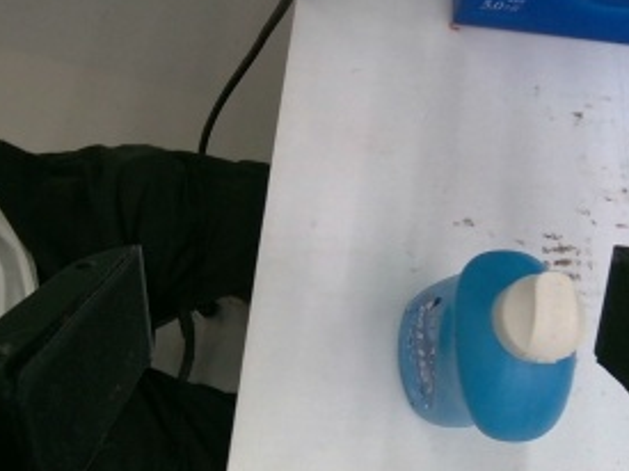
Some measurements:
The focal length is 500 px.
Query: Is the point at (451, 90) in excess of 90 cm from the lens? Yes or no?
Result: No.
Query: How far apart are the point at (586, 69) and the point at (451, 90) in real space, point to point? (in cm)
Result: 13 cm.
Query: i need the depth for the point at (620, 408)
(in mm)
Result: 356 mm.
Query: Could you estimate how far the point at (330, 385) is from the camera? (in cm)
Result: 36 cm.
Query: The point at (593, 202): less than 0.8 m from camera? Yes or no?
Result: Yes.
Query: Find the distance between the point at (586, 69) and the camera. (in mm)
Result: 439 mm.
